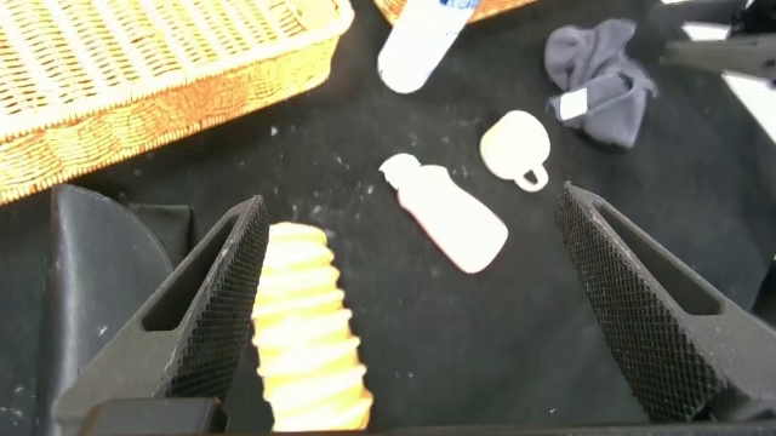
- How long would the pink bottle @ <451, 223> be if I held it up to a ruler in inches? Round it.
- 5 inches.
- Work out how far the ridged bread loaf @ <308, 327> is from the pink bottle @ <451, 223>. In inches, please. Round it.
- 6 inches.
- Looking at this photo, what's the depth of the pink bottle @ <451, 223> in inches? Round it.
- 12 inches.
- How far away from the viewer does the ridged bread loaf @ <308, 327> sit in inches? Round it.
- 9 inches.
